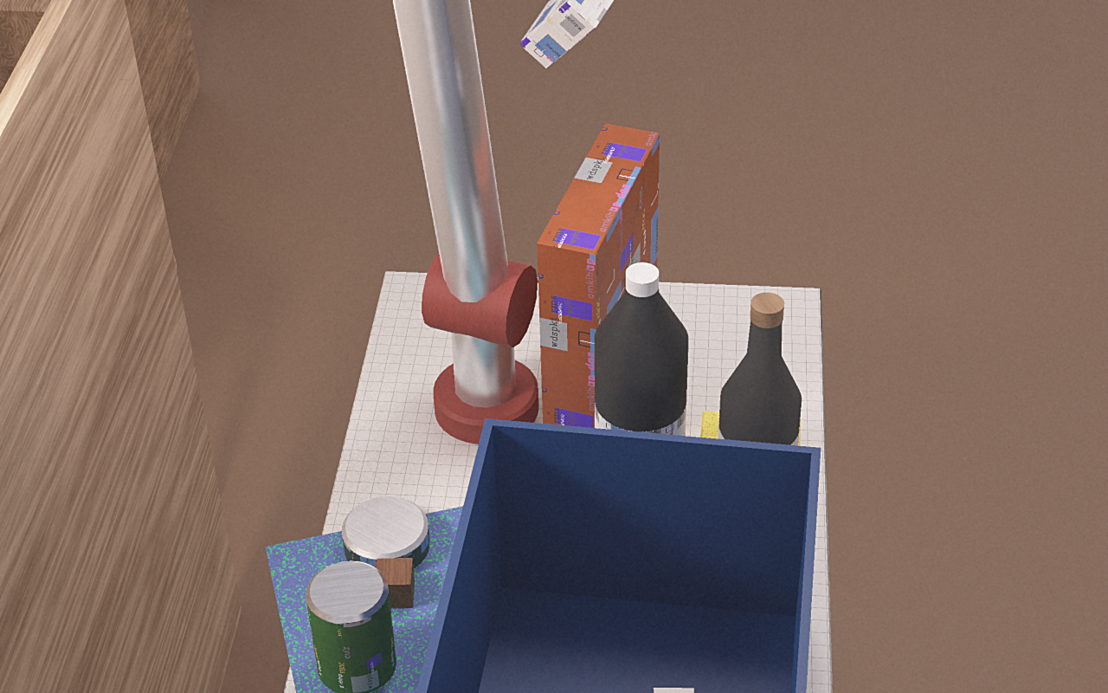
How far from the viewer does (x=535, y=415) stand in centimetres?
203.0

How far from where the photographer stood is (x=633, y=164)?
6.250 feet

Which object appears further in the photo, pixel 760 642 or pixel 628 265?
pixel 628 265

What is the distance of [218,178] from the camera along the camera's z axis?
345.2 centimetres

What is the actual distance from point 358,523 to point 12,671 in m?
0.35

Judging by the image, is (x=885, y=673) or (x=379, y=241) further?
(x=379, y=241)

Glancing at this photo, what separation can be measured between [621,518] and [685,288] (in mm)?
493

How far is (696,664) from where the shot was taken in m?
1.78

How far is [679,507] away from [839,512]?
1098 millimetres

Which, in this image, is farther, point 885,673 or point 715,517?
point 885,673

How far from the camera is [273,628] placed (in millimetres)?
2655

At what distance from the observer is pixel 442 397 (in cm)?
201.8

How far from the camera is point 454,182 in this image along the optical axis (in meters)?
1.78

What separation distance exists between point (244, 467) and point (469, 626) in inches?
50.44

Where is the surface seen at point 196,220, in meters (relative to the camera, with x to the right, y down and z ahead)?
(-0.628, -0.221, 3.361)

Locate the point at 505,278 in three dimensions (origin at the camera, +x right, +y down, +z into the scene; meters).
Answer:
(-0.048, -0.068, 1.903)

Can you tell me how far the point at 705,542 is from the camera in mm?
1774
